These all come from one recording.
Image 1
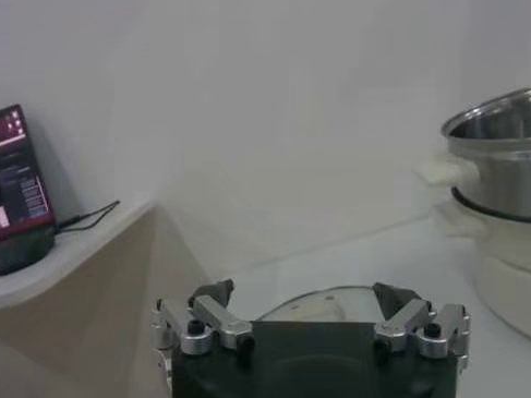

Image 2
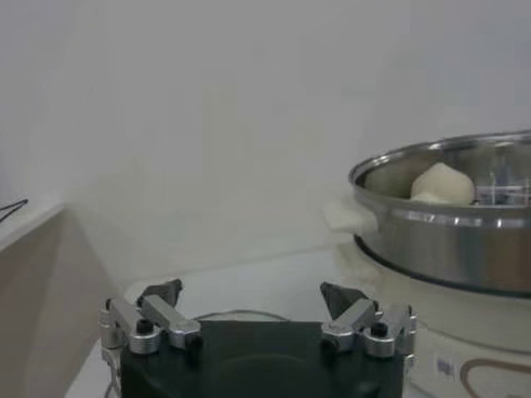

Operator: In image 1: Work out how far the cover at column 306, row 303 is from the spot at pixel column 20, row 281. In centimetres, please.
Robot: 38.4
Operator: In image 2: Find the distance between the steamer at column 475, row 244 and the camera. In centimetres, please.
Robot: 28.8
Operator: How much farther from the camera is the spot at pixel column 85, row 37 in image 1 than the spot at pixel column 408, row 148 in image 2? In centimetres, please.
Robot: 17.4
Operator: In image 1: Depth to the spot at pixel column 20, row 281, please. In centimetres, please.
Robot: 47.5
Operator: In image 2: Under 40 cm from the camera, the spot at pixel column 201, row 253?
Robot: no
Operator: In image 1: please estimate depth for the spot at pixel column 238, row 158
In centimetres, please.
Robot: 70.1
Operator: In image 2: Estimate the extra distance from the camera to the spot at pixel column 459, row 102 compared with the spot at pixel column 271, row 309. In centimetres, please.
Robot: 11.0
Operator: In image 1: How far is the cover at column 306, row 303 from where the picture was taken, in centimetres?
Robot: 54.4
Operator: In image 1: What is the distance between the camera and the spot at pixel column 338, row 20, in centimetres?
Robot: 60.5
